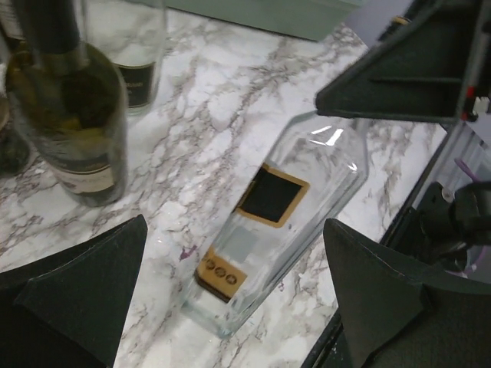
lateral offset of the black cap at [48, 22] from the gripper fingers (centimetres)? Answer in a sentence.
The off-center distance of the black cap at [48, 22] from the gripper centerline is 9 cm to the left.
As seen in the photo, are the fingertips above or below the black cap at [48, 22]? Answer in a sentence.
The fingertips appear below the black cap at [48, 22] in the photo.
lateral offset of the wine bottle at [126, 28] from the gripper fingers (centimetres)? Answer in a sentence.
The off-center distance of the wine bottle at [126, 28] from the gripper centerline is 11 cm to the left.
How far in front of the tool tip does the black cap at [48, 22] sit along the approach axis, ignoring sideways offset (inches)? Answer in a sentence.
To be level with the black cap at [48, 22], the gripper must still advance 3 in.
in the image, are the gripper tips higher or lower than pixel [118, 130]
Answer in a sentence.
The gripper tips are lower in the image.
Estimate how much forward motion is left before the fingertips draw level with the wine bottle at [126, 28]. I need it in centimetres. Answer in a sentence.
The forward distance from the fingertips along the approach axis to the wine bottle at [126, 28] is 21 cm.
